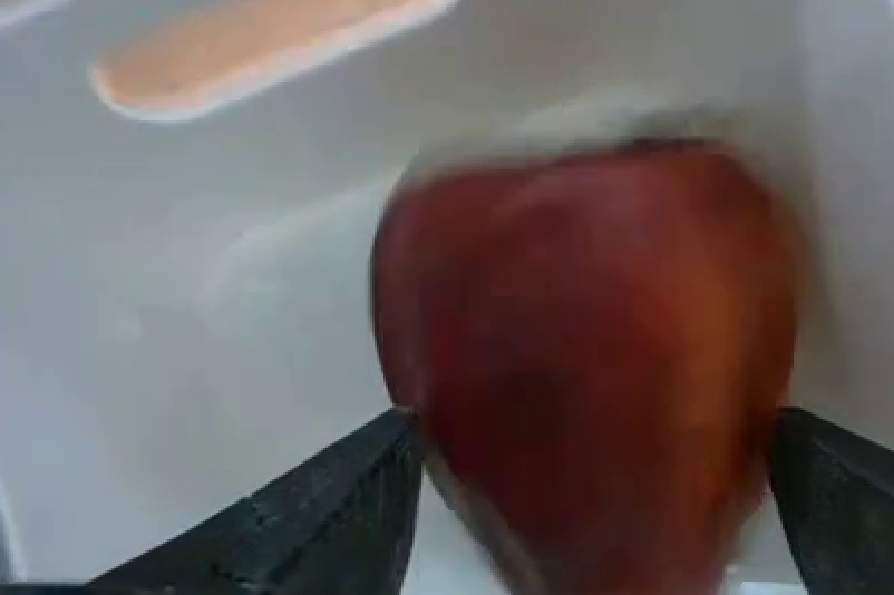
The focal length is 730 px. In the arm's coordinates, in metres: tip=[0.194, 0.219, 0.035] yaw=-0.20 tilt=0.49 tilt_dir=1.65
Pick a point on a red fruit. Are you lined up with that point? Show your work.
Red fruit: pixel (582, 275)
Going straight down, the gripper lands at: (599, 437)
Offset right in the image ≈ -0.001 m
Offset up in the image ≈ 0.022 m
Image right, in the arm's axes = (cos(yaw), sin(yaw)) = (cos(-0.20), sin(-0.20)) = (0.980, -0.199)
Image up, in the arm's axes = (-sin(yaw), cos(yaw)) = (0.199, 0.980)
Move = offset right × image right + offset up × image up = -0.001 × (0.980, -0.199) + 0.022 × (0.199, 0.980) = (0.003, 0.022) m
New position = tip + move = (0.194, 0.219) + (0.003, 0.022) = (0.197, 0.241) m
Distance to move = √(0.003² + 0.022²) = 0.022 m
Lined up (within 0.02 m)? 0.022 ≥ 0.02, so no
